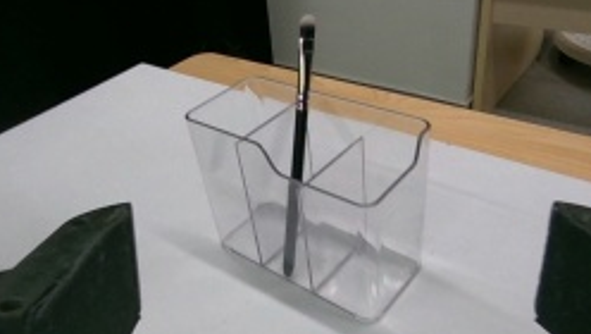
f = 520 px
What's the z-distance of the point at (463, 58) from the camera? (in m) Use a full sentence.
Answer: The range from the camera to the point at (463, 58) is 1.505 metres.
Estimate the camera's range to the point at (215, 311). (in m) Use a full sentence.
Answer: The point at (215, 311) appears at a camera distance of 0.308 metres.
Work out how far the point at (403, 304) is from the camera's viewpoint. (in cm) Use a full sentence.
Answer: Along the camera's viewing axis, the point at (403, 304) is 29.7 centimetres out.
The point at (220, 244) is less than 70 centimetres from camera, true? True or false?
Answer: true
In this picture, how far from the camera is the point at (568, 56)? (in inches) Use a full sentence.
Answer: Looking through the camera, the point at (568, 56) is about 69.8 inches away.
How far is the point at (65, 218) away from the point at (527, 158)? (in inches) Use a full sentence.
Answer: Measured in 3D, the distance from the point at (65, 218) to the point at (527, 158) is 14.9 inches.
